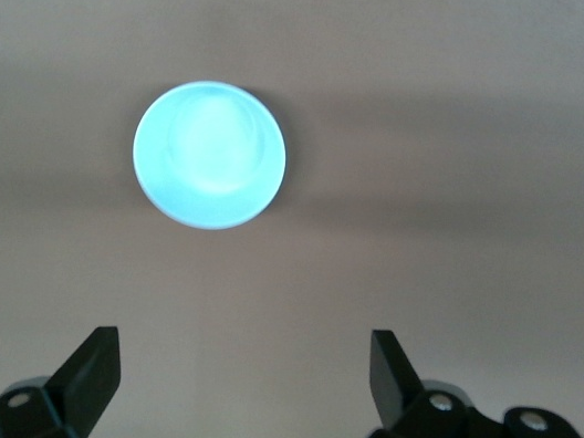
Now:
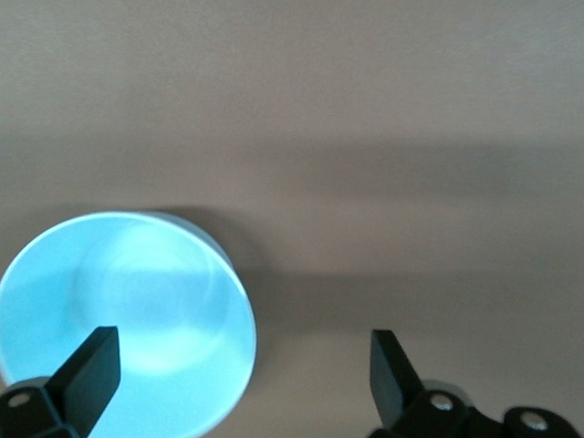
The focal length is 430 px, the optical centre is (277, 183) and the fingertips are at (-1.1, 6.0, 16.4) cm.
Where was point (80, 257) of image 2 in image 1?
[173, 116]
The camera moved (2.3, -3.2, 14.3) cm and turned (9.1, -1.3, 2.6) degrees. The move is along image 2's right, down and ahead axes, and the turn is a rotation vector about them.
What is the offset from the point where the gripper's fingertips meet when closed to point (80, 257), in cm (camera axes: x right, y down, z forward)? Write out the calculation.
In image 1: (173, 116)
Lens distortion: small
Corrected for the turn = (173, 116) rotated by (-9.1, 1.3, -2.6) degrees = (183, 189)
Shift in x = 183 − 80 = 103 px
Pixels from centre = 183 − 277 = -94 px
Depth = (focal length × move right − pixels from centre × move ahead) / shift = (430 × 2.3 − (-94) × 14.3) / 103 = (989 − (-1344.2)) / 103 = 2333.2 / 103 = 22.7 cm
Right of the camera = (x − centre x) × depth / focal length = (80 − 277) × 22.7 / 430 = -10.4 cm
Down from the camera = (y − centre y) × depth / focal length = (257 − 183) × 22.7 / 430 = 3.9 cm
From the fingertips = (right, down, depth) − fingertips = (-10.4, 3.9, 22.7) − (-1.1, 6.0, 16.4) = (-9.3, -2.1, 6.3) cm
Would the fingertips close on that exact spot? no
